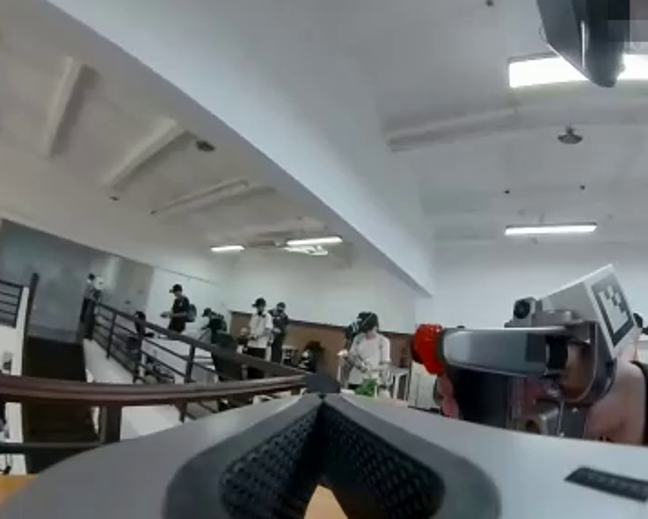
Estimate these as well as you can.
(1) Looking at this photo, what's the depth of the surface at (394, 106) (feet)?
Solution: 7.1
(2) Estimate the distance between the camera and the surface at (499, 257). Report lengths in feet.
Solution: 12.1
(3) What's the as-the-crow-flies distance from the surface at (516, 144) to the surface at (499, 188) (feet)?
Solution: 2.3
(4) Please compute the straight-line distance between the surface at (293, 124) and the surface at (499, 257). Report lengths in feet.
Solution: 12.2
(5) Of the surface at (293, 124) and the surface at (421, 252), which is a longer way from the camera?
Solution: surface at (421, 252)
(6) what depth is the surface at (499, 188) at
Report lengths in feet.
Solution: 9.2
